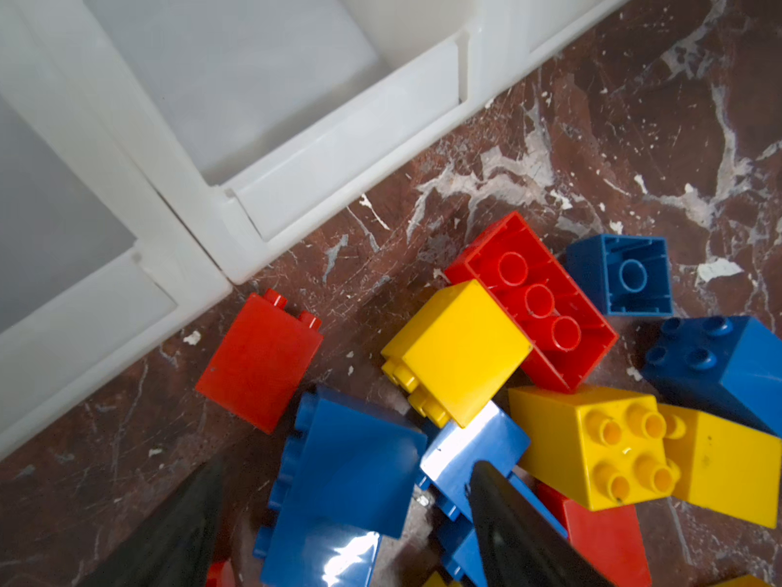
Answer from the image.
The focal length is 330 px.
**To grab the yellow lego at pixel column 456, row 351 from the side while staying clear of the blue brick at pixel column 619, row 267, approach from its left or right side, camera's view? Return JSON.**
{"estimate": "left"}

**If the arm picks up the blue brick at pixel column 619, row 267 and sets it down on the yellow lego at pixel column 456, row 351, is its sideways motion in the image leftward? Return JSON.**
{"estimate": "yes"}

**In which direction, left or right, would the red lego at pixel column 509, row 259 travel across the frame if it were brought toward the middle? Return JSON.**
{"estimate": "left"}

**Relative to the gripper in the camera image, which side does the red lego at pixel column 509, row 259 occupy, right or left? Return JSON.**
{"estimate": "right"}

